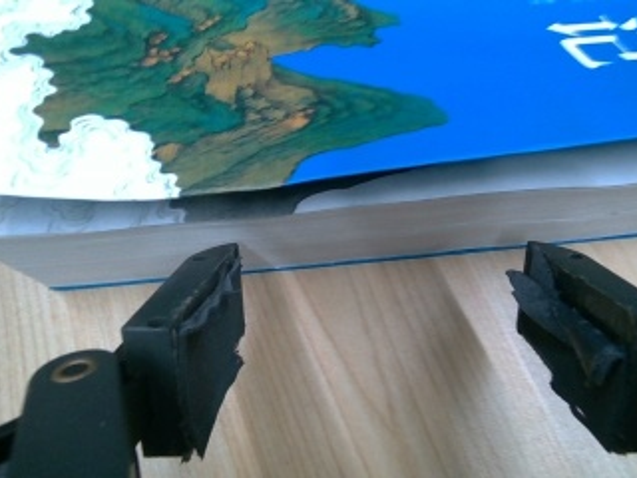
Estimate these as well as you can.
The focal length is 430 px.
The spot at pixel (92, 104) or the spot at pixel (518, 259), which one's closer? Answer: spot at pixel (92, 104)
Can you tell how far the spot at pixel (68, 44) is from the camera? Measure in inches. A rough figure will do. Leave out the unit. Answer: 4
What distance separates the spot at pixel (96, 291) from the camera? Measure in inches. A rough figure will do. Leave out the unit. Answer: 5
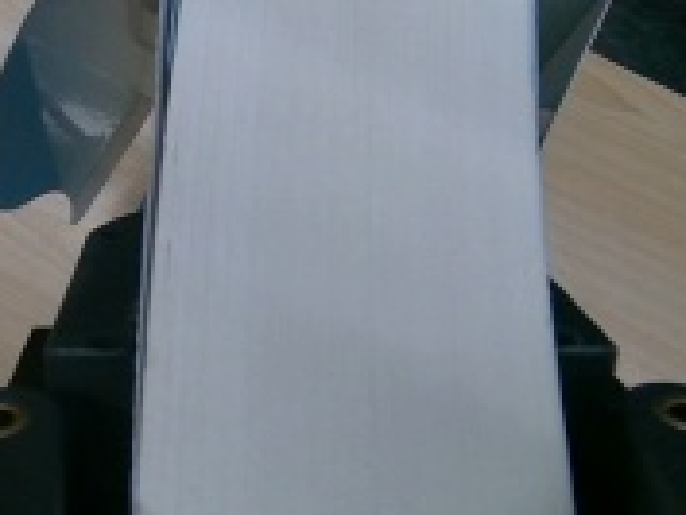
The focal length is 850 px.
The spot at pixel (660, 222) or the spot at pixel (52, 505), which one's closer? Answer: spot at pixel (52, 505)
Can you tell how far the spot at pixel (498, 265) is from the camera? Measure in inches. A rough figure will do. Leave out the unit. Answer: 3
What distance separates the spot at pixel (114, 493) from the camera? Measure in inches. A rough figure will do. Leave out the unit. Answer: 3
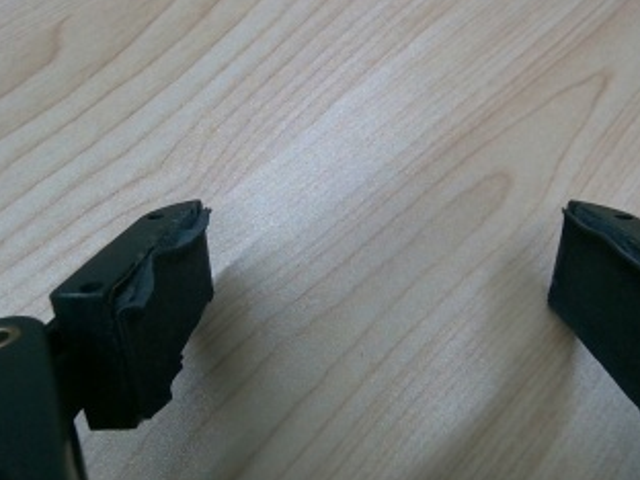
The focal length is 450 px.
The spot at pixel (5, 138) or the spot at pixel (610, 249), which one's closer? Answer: spot at pixel (610, 249)
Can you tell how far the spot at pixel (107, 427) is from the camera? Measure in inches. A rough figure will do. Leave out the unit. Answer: 3
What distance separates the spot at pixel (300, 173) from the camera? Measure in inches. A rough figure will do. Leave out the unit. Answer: 5
